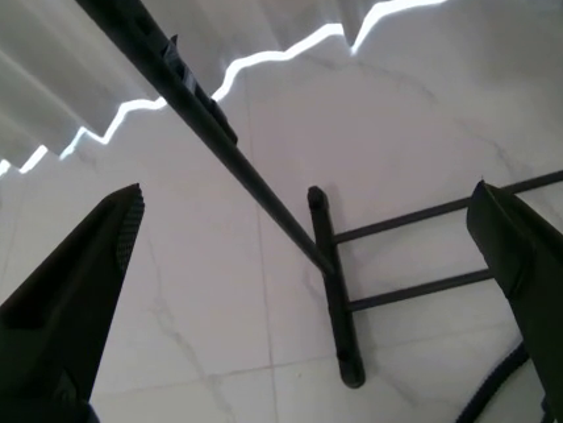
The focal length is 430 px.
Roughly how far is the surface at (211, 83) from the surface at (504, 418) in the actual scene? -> 99.0 cm.
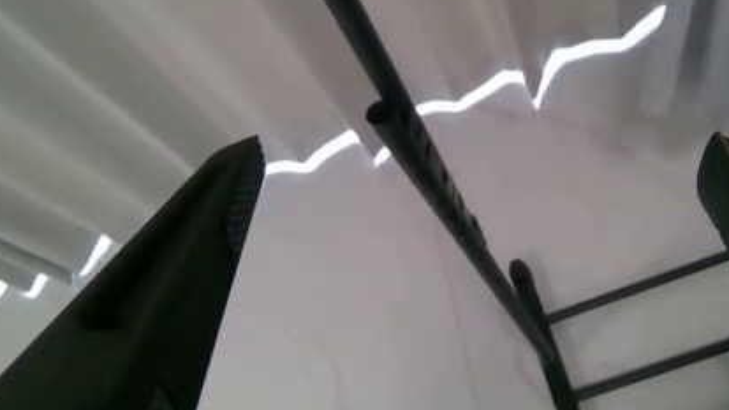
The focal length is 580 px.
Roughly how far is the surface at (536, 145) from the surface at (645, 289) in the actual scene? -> 39.2 cm.
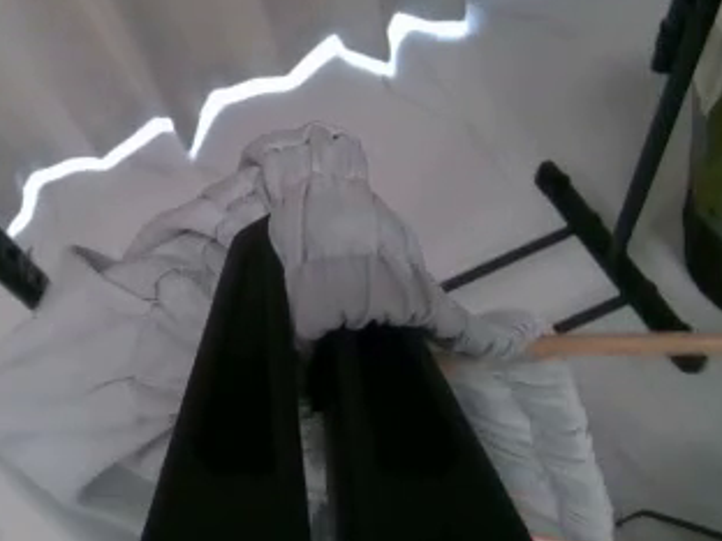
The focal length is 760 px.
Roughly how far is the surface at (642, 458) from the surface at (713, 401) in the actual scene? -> 13.9 cm.
